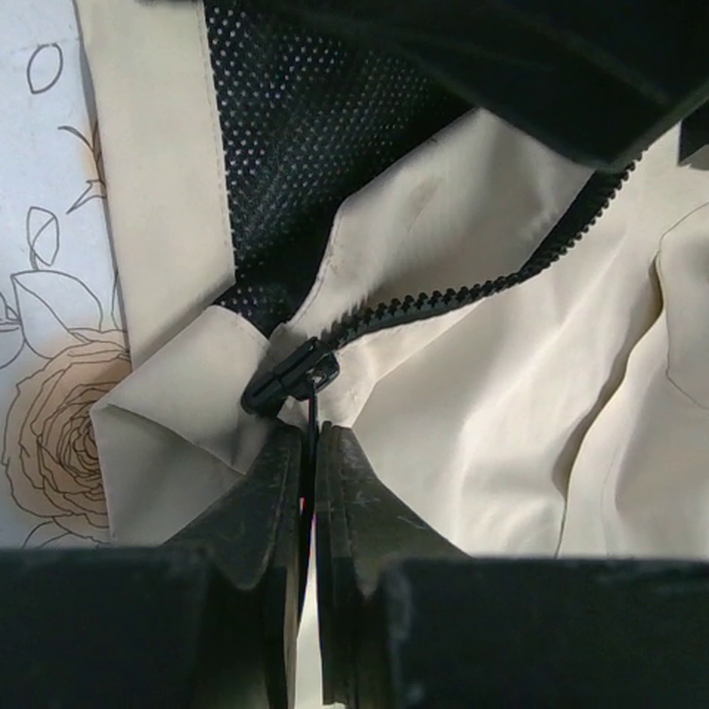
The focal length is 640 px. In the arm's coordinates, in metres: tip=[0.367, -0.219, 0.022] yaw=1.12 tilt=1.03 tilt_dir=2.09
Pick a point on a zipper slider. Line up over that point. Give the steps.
Zipper slider: pixel (307, 370)
Where the gripper would land: (297, 436)
Offset right in the picture ≈ -0.009 m
Offset up in the picture ≈ 0.018 m
Picture right, in the arm's axes = (cos(yaw), sin(yaw)) = (cos(1.12), sin(1.12)) = (0.436, 0.900)
Picture up, in the arm's axes = (-sin(yaw), cos(yaw)) = (-0.900, 0.436)
Move = offset right · picture right + offset up · picture up = -0.009 · (0.436, 0.900) + 0.018 · (-0.900, 0.436) = (-0.020, 0.000) m
Target = tip + move = (0.367, -0.219) + (-0.020, 0.000) = (0.347, -0.219) m
Distance to move = √((-0.020)² + 0.000²) = 0.02000 m
Lined up before moving (within 0.02 m)? 0.02000 ≥ 0.02, so no
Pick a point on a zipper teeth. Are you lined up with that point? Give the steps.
Zipper teeth: pixel (412, 309)
Where the gripper would land: (297, 436)
Offset right in the picture ≈ 0.026 m
Offset up in the picture ≈ 0.031 m
Picture right, in the arm's axes = (cos(yaw), sin(yaw)) = (cos(1.12), sin(1.12)) = (0.436, 0.900)
Picture up, in the arm's axes = (-sin(yaw), cos(yaw)) = (-0.900, 0.436)
Move = offset right · picture right + offset up · picture up = 0.026 · (0.436, 0.900) + 0.031 · (-0.900, 0.436) = (-0.017, 0.037) m
Target = tip + move = (0.367, -0.219) + (-0.017, 0.037) = (0.350, -0.182) m
Distance to move = √((-0.017)² + 0.037²) = 0.041 m
Lined up (within 0.02 m)? 0.041 ≥ 0.02, so no
